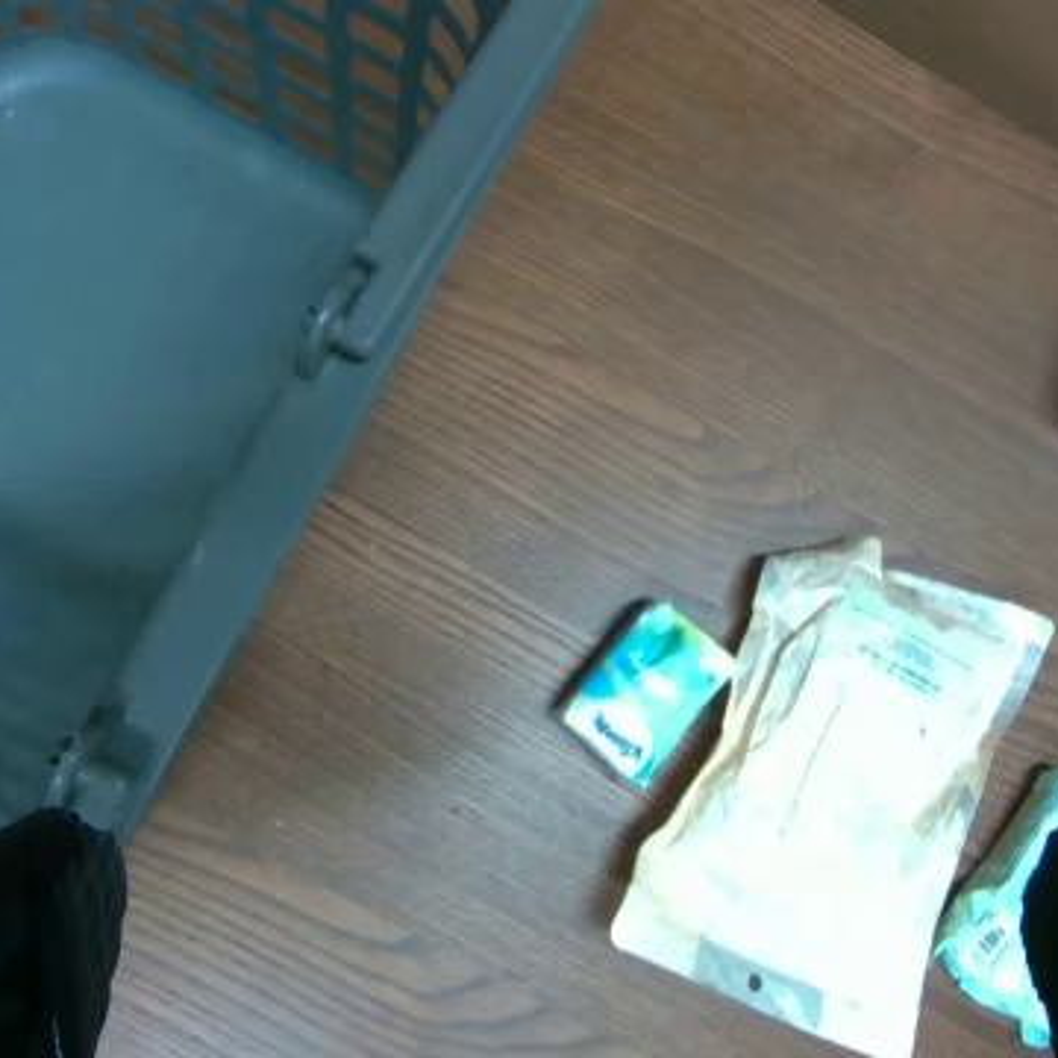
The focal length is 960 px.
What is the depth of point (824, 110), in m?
0.525
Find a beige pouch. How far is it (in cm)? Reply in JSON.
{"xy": [797, 865], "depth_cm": 43.6}
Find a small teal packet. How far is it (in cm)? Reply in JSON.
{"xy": [659, 674], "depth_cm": 44.0}
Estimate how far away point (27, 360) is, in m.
0.419
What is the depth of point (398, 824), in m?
0.444
